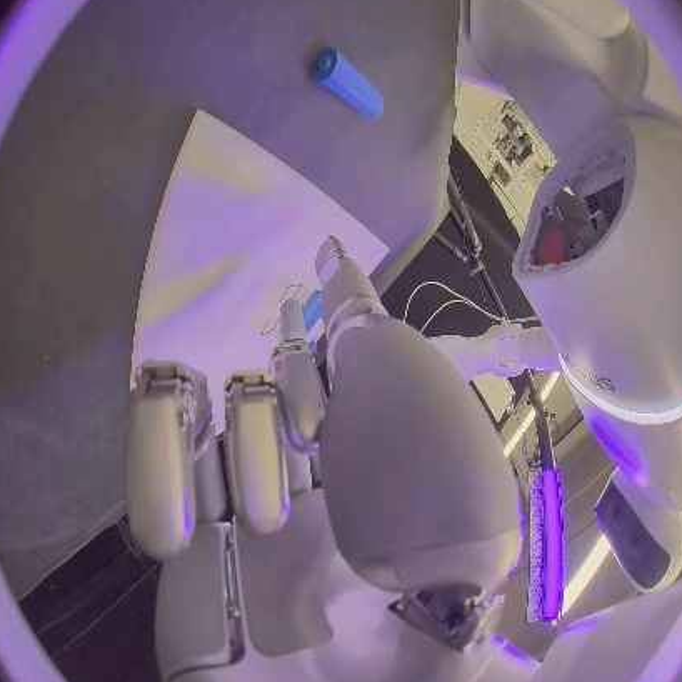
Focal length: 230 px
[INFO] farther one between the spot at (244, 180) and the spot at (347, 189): spot at (347, 189)
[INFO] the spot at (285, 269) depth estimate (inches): 7.2
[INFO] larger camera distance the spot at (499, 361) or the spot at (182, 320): spot at (499, 361)
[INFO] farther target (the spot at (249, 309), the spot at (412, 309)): spot at (412, 309)
